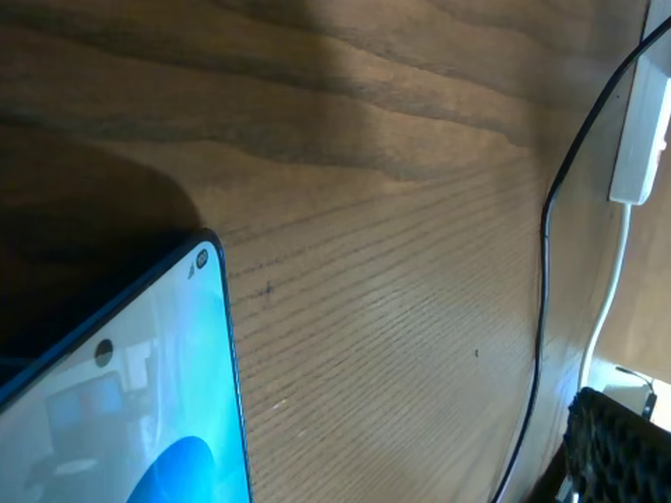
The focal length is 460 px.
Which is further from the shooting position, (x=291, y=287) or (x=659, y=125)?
(x=659, y=125)

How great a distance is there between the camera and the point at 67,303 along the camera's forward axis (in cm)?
8.1

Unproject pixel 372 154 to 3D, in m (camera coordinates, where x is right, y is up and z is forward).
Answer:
(0.011, 0.028, 0.130)

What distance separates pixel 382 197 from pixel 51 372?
9.5cm

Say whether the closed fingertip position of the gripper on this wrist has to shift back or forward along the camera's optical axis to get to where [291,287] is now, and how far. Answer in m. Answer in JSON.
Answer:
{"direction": "forward", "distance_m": 0.025}

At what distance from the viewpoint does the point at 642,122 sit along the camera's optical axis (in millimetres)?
339

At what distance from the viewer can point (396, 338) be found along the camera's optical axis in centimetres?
16.6

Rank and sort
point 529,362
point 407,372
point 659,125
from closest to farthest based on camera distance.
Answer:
point 407,372, point 529,362, point 659,125

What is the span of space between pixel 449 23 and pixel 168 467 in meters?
0.142

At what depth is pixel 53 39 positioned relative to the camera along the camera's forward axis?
2.74 inches

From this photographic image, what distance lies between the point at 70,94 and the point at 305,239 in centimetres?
6.0

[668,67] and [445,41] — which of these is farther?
[668,67]

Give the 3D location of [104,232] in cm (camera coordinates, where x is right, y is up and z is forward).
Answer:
(-4.0, 0.3, 8.2)

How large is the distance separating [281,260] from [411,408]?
0.111 meters

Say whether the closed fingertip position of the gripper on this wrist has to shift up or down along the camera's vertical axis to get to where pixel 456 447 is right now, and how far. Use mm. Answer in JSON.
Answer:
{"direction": "down", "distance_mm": 76}

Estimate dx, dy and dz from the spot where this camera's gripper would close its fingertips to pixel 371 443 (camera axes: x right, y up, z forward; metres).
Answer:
(0.007, -0.040, 0.078)

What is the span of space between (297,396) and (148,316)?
64mm

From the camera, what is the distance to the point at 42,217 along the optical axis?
2.94 inches

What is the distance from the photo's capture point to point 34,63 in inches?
2.71

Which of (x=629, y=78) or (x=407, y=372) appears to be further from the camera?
(x=629, y=78)

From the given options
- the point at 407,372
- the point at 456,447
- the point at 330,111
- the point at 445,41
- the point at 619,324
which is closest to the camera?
the point at 330,111

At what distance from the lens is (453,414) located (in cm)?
23.1

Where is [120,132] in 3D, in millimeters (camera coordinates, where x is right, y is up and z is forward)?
(-36, 20, 80)

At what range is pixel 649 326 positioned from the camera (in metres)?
0.759

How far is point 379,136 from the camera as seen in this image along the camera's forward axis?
0.426 feet

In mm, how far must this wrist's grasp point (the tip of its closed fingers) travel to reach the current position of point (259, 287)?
39
